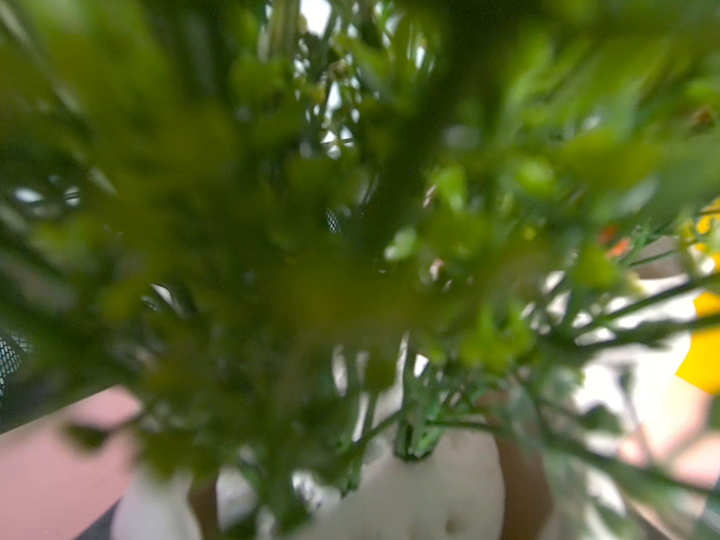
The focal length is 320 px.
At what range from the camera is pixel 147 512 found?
0.211 feet

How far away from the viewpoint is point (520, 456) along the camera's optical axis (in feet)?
0.248

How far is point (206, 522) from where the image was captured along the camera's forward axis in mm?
71

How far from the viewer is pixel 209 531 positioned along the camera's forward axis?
0.235ft

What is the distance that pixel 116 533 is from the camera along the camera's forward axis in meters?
0.062

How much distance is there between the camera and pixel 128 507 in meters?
0.065

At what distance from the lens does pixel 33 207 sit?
0.144 ft

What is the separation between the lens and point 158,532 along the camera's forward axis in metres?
0.062

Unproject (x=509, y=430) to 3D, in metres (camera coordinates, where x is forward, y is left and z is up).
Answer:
(0.070, -0.033, -0.033)

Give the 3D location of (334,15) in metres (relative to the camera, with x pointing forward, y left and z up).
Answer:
(0.046, 0.004, 0.034)

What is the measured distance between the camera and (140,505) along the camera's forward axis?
65 millimetres
